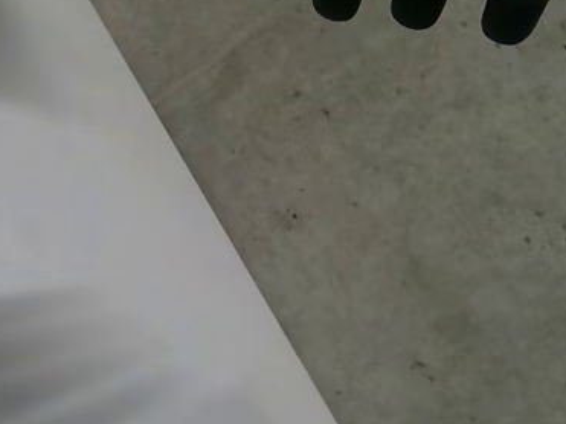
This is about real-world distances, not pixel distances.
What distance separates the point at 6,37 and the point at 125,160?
14.2 cm

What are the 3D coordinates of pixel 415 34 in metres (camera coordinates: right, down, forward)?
(0.136, -0.184, 0.640)

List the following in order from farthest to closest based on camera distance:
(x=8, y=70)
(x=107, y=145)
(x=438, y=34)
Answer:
(x=438, y=34) > (x=107, y=145) > (x=8, y=70)

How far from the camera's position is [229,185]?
2.267 ft

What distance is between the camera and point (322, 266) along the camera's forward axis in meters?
0.657

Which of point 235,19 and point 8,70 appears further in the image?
point 235,19

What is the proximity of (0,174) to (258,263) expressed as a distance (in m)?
0.363

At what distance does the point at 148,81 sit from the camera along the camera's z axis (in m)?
0.725

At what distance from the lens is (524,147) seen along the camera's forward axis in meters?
0.609

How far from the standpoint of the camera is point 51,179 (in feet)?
1.319

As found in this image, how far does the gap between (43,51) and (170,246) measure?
208 mm

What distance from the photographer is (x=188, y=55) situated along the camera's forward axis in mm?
712

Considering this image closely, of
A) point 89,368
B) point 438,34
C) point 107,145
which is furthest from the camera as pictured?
point 438,34

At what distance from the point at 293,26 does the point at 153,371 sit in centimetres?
44.0

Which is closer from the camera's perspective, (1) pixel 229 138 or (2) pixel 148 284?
(2) pixel 148 284

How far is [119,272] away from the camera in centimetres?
41.3

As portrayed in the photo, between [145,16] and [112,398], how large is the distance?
537 millimetres

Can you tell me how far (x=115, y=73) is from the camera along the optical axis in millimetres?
662

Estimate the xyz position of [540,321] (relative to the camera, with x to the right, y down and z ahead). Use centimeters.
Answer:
(24.7, 10.6, 59.8)

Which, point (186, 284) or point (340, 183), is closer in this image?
point (186, 284)

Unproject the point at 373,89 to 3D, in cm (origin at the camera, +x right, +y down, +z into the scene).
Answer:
(9.4, -13.0, 65.1)

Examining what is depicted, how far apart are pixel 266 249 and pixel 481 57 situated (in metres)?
0.297

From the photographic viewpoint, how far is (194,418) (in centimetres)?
38.8
